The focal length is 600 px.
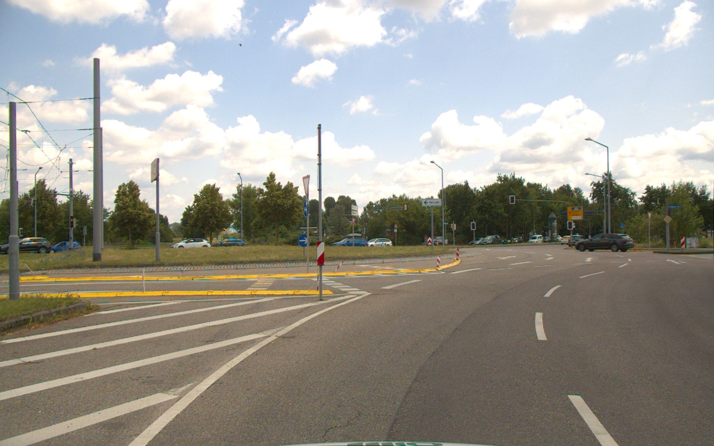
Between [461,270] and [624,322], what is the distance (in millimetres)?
11907

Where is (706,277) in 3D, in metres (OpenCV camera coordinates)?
(11.21, 1.80, 19.59)

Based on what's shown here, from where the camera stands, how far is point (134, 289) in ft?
50.6

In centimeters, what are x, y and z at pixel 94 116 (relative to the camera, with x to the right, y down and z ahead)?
(-1183, -433, 2647)

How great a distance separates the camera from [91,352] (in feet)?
24.6

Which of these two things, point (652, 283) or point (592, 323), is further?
point (652, 283)

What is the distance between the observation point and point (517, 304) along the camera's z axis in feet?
42.3

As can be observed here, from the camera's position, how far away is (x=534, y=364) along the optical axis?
7.14 meters

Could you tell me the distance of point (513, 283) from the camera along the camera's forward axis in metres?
17.7

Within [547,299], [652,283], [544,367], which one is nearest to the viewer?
[544,367]

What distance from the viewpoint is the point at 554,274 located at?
20.9 m

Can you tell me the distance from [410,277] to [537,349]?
1120 centimetres

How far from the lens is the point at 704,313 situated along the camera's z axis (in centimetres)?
1153

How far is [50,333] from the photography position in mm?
8902

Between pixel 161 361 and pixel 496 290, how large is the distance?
34.5 feet

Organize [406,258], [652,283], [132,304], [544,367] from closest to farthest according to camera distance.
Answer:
[544,367] < [132,304] < [652,283] < [406,258]

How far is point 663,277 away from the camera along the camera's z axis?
767 inches

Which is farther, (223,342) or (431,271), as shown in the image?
(431,271)

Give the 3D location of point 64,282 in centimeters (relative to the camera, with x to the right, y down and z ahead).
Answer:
(-886, 179, 1781)

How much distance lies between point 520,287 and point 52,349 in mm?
12021

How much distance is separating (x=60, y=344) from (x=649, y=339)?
27.3ft

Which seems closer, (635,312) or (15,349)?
(15,349)

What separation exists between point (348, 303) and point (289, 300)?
4.72 ft
